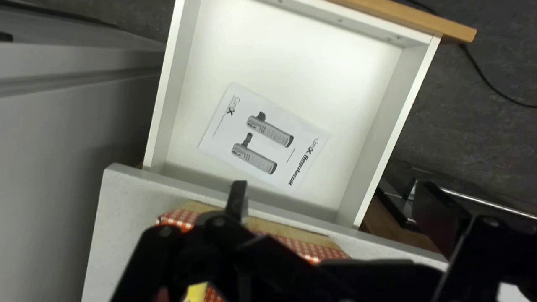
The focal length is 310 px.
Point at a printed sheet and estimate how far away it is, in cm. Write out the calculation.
Pixel: (264, 139)
Opposite edges: (213, 114), (310, 165)
Span in the image = √((310 − 213)² + (165 − 114)²) = 110 px
Actual span ≈ 21.7 cm
Depth = focal length × actual span ÷ span in the image = 310 × 21.7 ÷ 110 = 61.2 cm
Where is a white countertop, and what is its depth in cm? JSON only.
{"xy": [121, 201], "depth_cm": 46.4}
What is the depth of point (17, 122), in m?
0.36
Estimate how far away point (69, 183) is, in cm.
51.0
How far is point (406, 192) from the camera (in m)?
0.77
